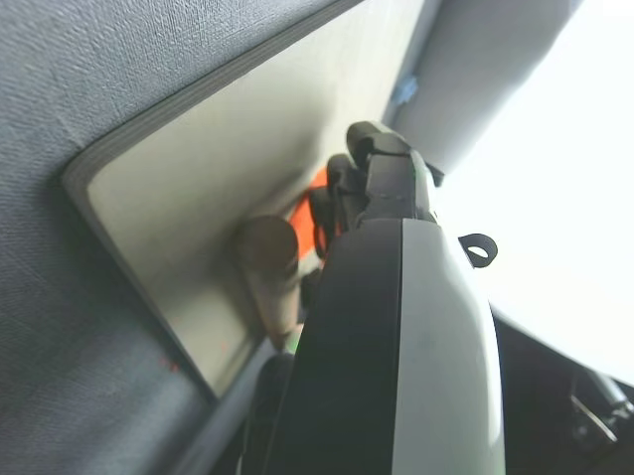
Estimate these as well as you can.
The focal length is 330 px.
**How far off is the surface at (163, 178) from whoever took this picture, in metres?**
Close to 0.089 m.

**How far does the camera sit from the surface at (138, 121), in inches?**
3.1 in, roughly.

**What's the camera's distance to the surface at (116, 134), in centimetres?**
Looks like 7.5 cm.

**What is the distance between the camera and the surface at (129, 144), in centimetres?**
Around 7.6 cm.

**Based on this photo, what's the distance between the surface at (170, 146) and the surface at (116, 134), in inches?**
That's roughly 0.5 in.

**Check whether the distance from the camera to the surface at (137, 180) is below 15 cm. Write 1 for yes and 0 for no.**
1

